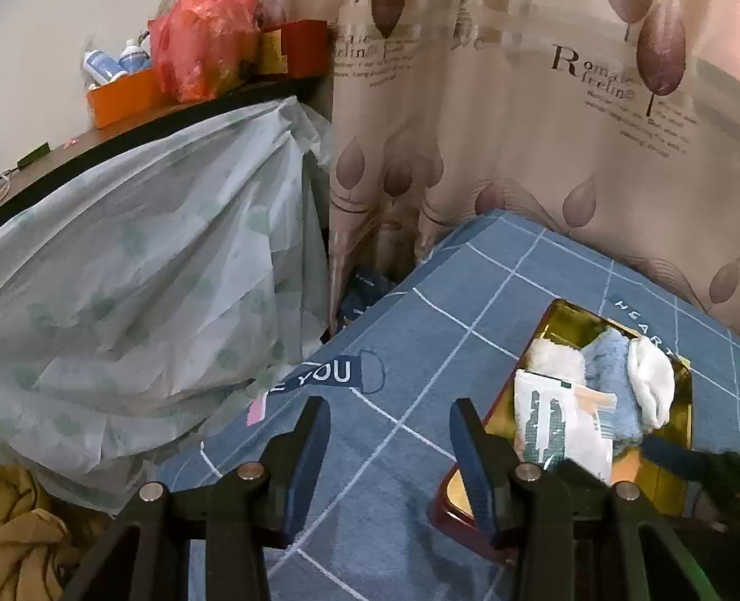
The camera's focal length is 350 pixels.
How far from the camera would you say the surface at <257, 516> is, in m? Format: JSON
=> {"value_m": 0.064}
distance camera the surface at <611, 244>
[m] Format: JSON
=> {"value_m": 0.435}
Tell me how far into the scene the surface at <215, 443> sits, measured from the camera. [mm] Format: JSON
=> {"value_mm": 233}
